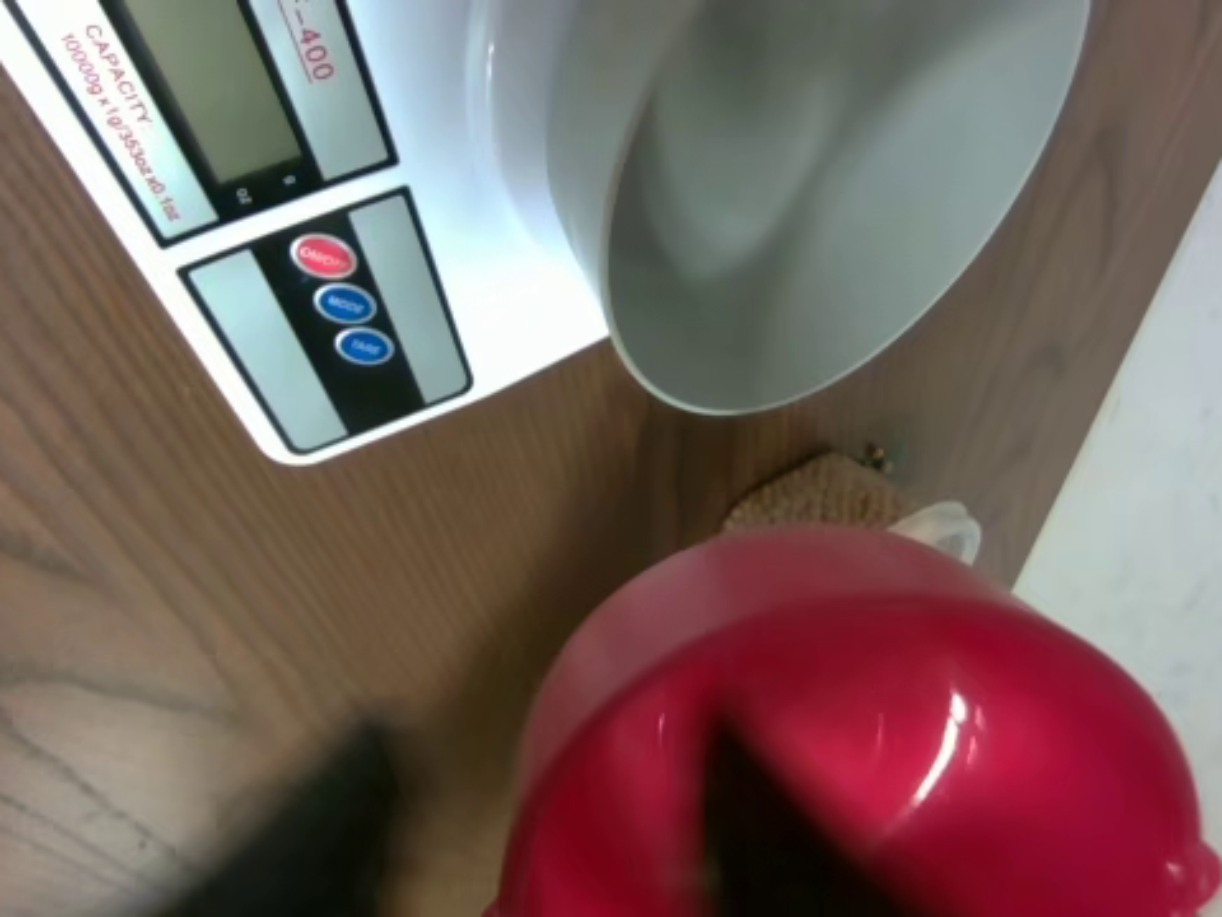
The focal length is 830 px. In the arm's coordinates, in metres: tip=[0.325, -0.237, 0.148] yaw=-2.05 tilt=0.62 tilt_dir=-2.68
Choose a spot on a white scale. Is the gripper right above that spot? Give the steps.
White scale: at (421, 187)
Spot straight below the gripper: (230, 207)
Gap right in the picture: about 0.042 m
Gap up in the picture: about -0.003 m
Picture right, in the arm's axes = (cos(yaw), sin(yaw)) = (cos(-2.05), sin(-2.05)) = (-0.461, -0.887)
Picture up, in the arm's axes = (-sin(yaw), cos(yaw)) = (0.887, -0.461)
Move = gap right * picture right + gap up * picture up = 0.042 * (-0.461, -0.887) + (-0.003) * (0.887, -0.461) = (-0.022, -0.036) m
Goal = tip + move = (0.325, -0.237) + (-0.022, -0.036) = (0.303, -0.273) m
Distance to move = sqrt((-0.022)^2 + (-0.036)^2) = 0.042 m
Lined up (within 0.02 m)? 0.042 >= 0.02, so no
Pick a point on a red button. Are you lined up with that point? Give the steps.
Red button: at (324, 255)
Spot straight below the gripper: (230, 207)
Gap right in the picture: about 0.019 m
Gap up in the picture: about -0.016 m
Picture right, in the arm's axes = (cos(yaw), sin(yaw)) = (cos(-2.05), sin(-2.05)) = (-0.461, -0.887)
Picture up, in the arm's axes = (-sin(yaw), cos(yaw)) = (0.887, -0.461)
Move = gap right * picture right + gap up * picture up = 0.019 * (-0.461, -0.887) + (-0.016) * (0.887, -0.461) = (-0.023, -0.009) m
Goal = tip + move = (0.325, -0.237) + (-0.023, -0.009) = (0.302, -0.246) m
Distance to move = sqrt((-0.023)^2 + (-0.009)^2) = 0.025 m
Lined up (within 0.02 m)? 0.025 >= 0.02, so no
